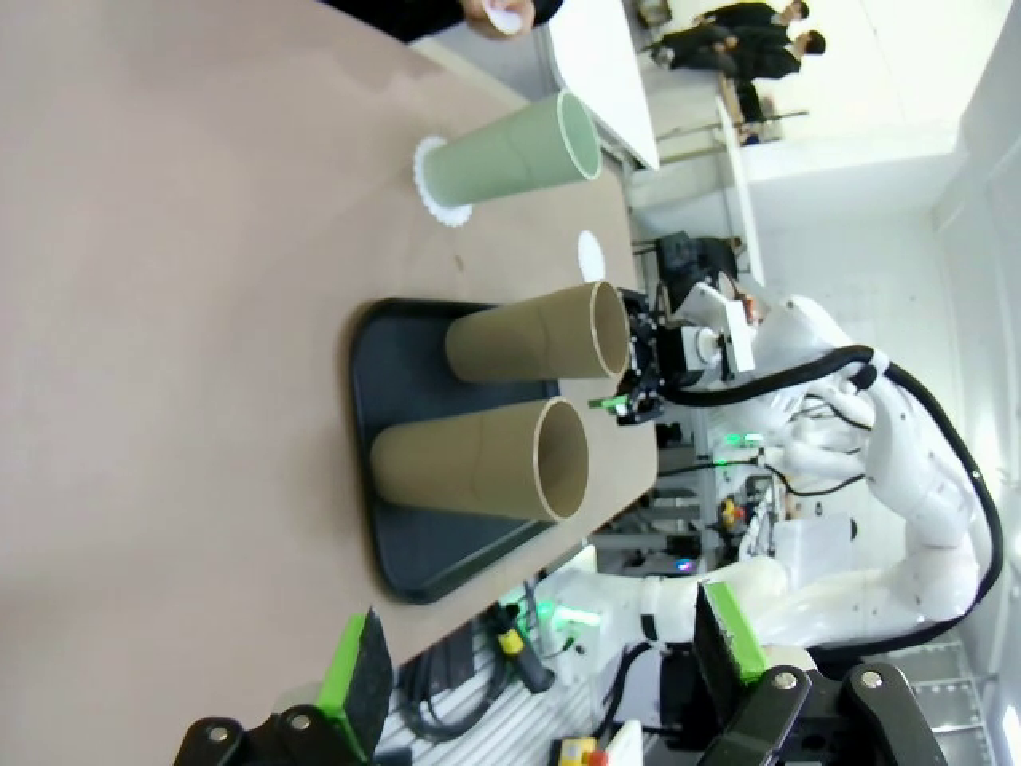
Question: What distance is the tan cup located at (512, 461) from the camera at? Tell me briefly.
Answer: 0.37m, roughly.

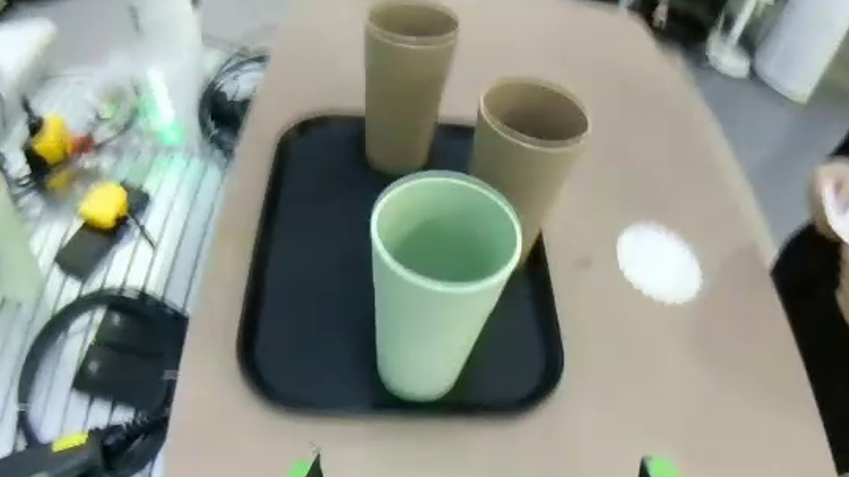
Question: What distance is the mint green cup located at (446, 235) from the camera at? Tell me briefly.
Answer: 0.38m, roughly.

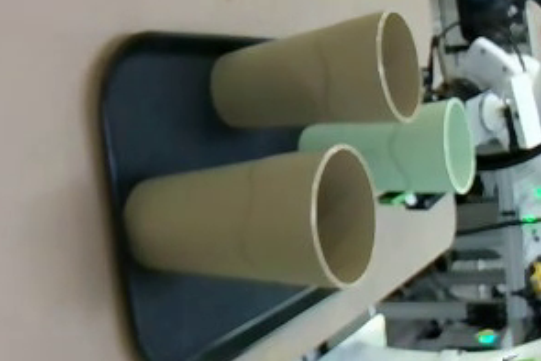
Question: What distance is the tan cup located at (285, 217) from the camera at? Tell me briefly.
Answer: 0.37m, roughly.

